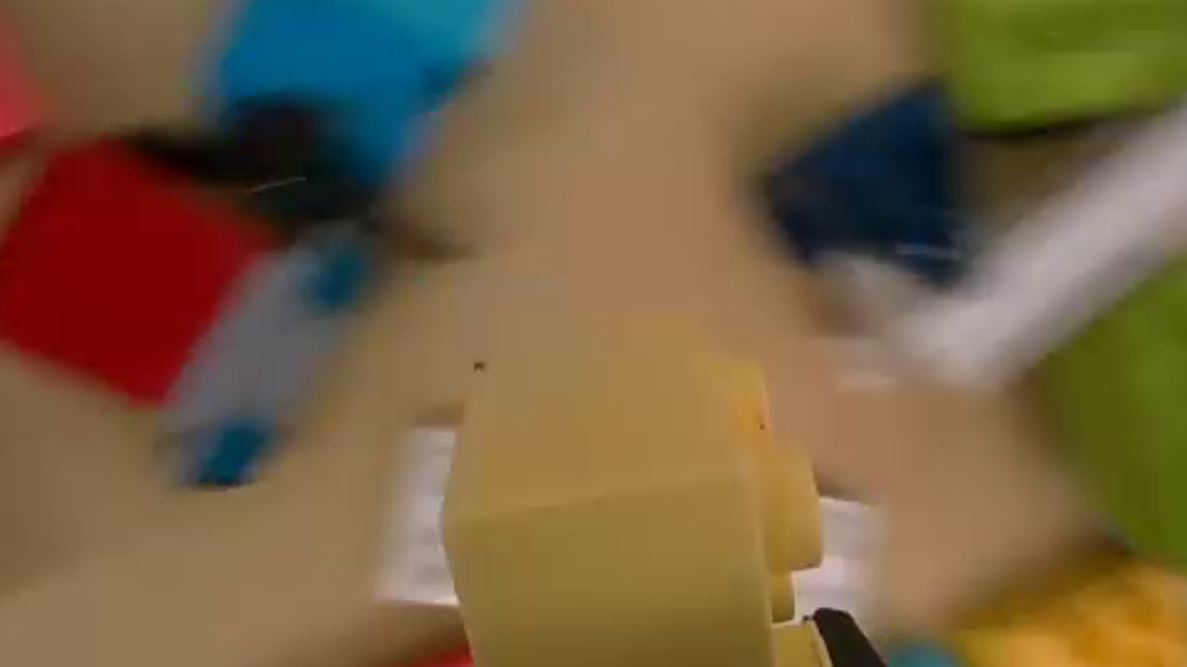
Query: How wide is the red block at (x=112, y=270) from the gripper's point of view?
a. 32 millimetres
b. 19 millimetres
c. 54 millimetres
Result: a. 32 millimetres
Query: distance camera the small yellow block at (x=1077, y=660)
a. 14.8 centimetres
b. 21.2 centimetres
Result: b. 21.2 centimetres
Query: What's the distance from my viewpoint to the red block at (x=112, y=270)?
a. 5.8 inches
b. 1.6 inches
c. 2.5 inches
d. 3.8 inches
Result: a. 5.8 inches
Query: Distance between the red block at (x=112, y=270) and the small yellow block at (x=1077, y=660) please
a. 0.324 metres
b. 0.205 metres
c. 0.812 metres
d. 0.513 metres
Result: b. 0.205 metres
